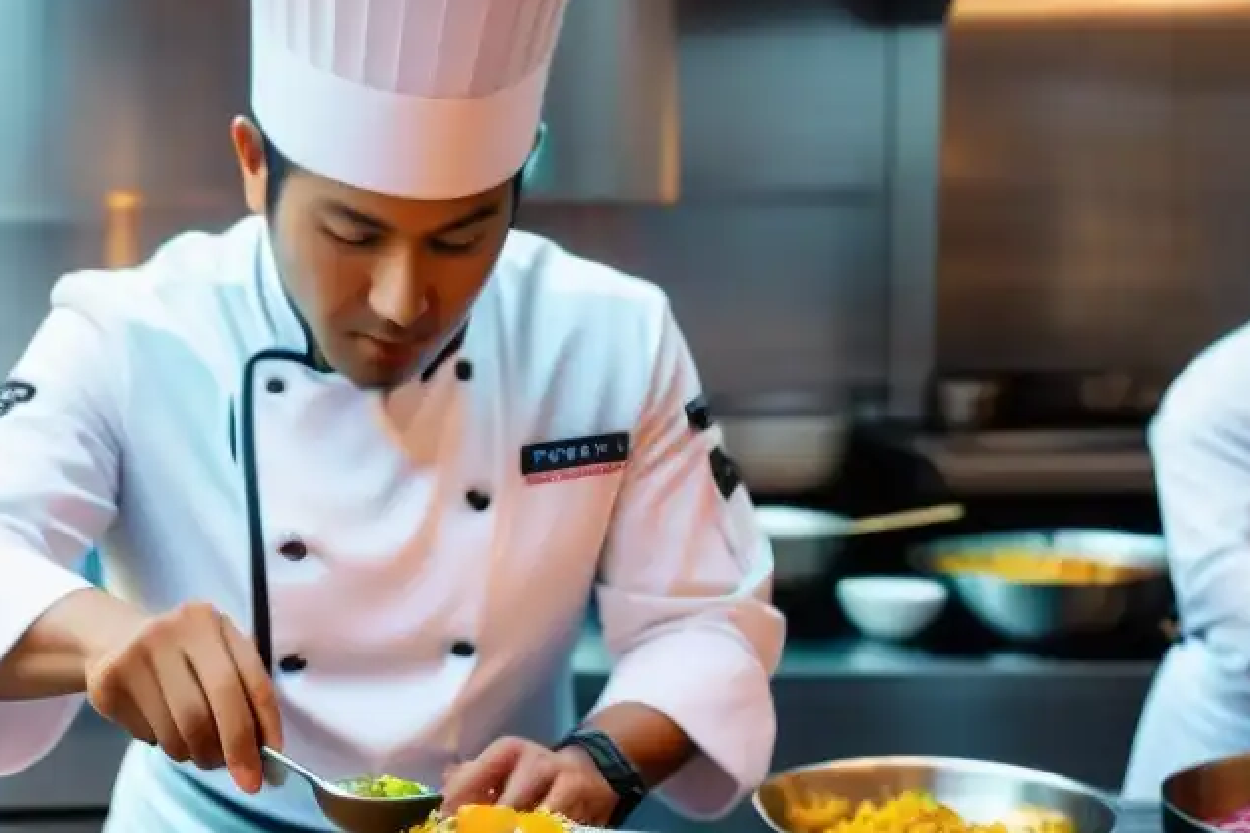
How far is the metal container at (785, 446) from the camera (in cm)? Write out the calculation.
Edge pixels: (718, 422), (851, 422)
Physical size ≈ 31.8 cm
Size in pixels = 851 − 718 = 133 px
Focal length ≈ 2000 px
Depth = focal length × physical size ÷ size in pixels = 2000 × 31.8 ÷ 133 = 478.2 cm
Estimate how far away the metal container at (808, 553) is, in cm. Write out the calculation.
Edge pixels: (758, 522), (850, 523)
Physical size ≈ 18.5 cm
Size in pixels = √((850 − 758)² + (523 − 522)²) = 92 px
Depth = focal length × physical size ÷ size in pixels = 2000 × 18.5 ÷ 92 = 402.2 cm
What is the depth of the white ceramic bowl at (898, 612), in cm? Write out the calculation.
Edge pixels: (837, 600), (949, 600)
Physical size ≈ 22.2 cm
Size in pixels = 949 − 837 = 112 px
Depth = focal length × physical size ÷ size in pixels = 2000 × 22.2 ÷ 112 = 396.4 cm
